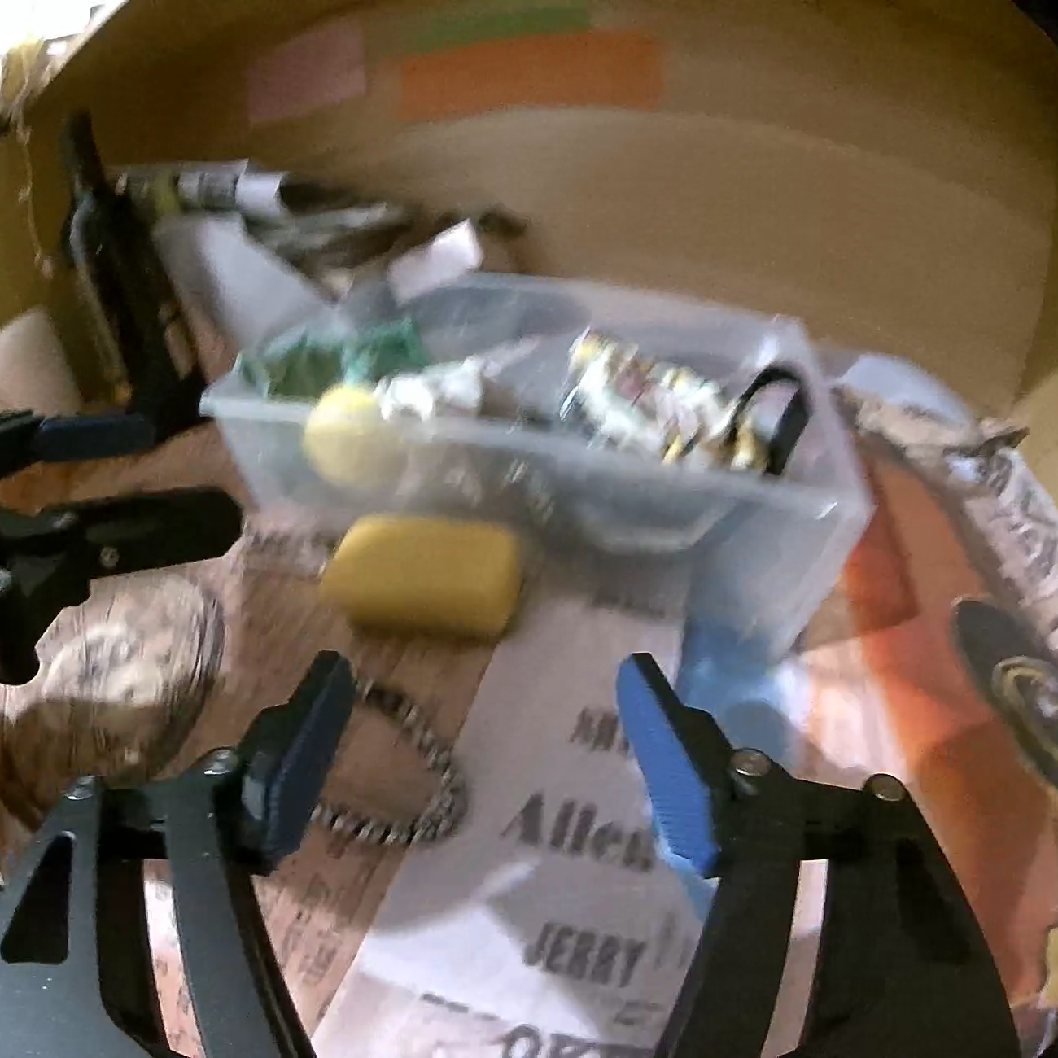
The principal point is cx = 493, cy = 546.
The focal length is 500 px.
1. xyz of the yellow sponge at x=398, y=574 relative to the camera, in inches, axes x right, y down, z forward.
(-1.1, 0.5, 6.6)
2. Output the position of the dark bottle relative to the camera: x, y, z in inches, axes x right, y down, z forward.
(-9.8, -6.3, 10.7)
